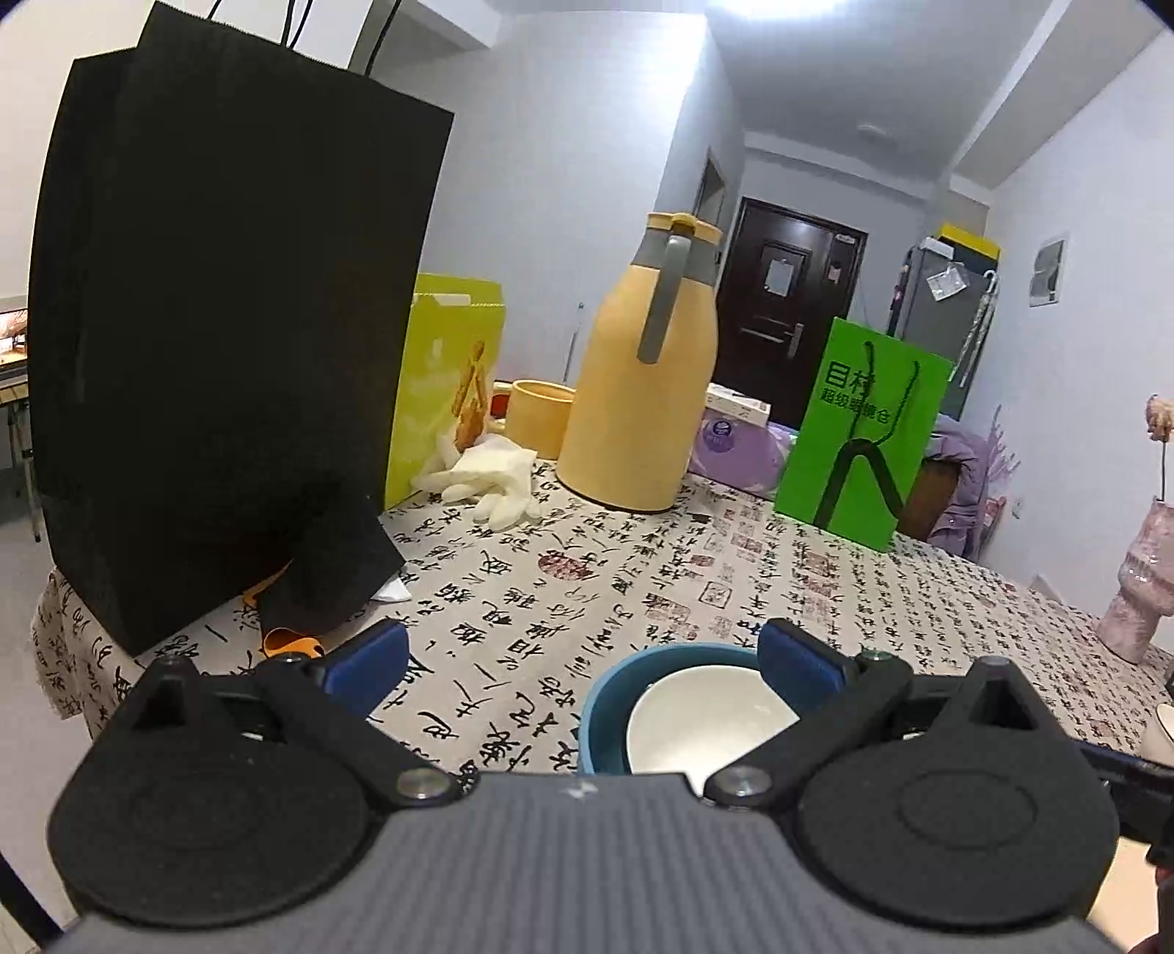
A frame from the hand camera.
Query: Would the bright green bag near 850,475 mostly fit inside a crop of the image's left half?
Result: no
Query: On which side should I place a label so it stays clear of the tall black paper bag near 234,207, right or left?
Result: right
